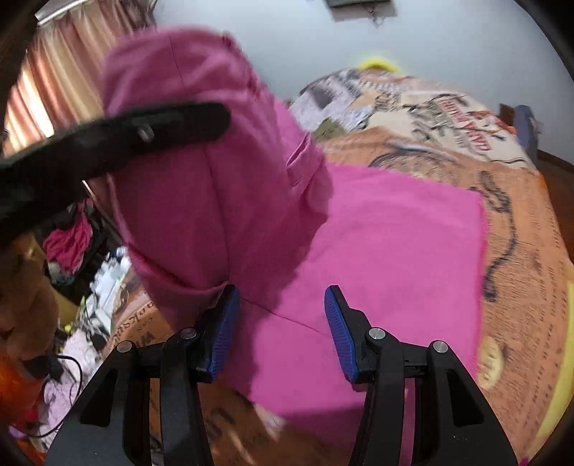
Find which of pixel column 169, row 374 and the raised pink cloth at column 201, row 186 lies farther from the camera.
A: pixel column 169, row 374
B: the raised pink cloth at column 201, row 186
B
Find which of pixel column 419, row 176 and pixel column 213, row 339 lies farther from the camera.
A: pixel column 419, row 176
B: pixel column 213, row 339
A
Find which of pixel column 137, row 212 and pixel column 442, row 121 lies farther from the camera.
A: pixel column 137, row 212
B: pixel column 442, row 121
B
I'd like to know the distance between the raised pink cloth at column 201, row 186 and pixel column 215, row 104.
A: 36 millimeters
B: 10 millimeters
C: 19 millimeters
A
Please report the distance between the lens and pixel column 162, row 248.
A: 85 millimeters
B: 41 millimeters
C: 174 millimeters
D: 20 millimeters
A
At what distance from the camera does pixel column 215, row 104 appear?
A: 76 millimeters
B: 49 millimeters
A
